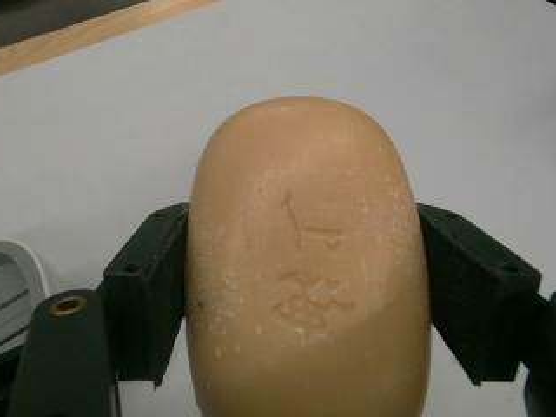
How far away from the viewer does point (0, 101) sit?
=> Roughly 29.1 centimetres.
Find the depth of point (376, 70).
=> Estimated at 33.2 centimetres.
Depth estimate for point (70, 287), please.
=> It's about 21.2 centimetres away.
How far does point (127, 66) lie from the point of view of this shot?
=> I'd say 32.1 centimetres.
